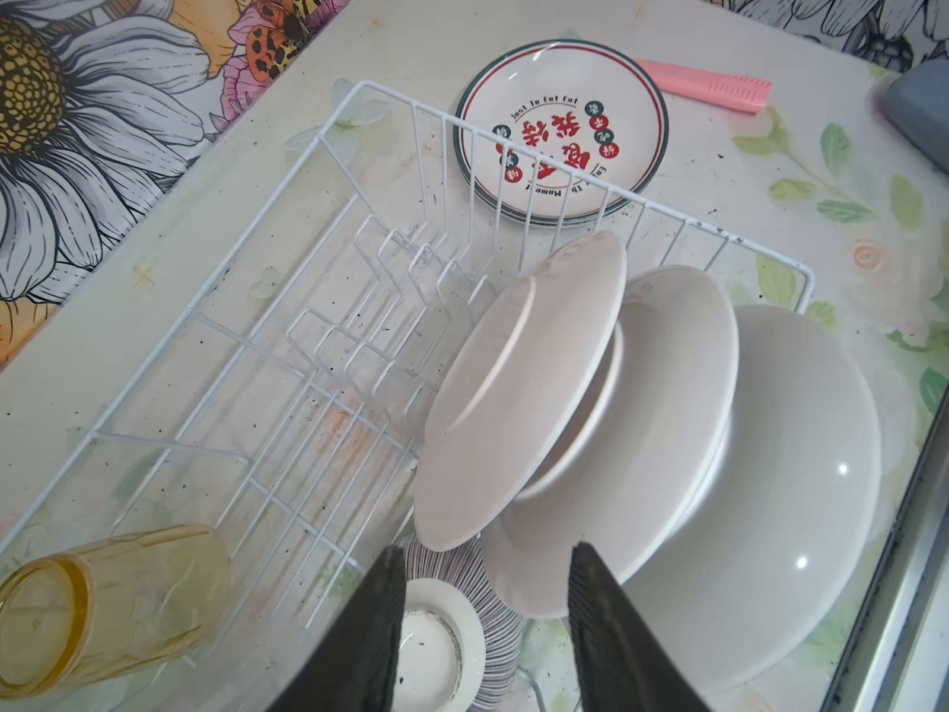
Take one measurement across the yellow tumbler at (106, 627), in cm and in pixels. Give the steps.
Physical size ≈ 7.5 cm
Opposite edges: (83, 545), (120, 677)
Size in pixels = √((120 − 83)² + (677 − 545)²) = 137 px
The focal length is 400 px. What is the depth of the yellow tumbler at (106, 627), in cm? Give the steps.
Depth = focal length × physical size ÷ size in pixels = 400 × 7.5 ÷ 137 = 21.9 cm
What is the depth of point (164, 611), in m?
0.243
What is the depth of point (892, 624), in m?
0.271
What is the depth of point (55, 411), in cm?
37.2
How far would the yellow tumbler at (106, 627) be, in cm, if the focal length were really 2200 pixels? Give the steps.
Depth = focal length × physical size ÷ size in pixels = 2200 × 7.5 ÷ 137 = 120.4 cm
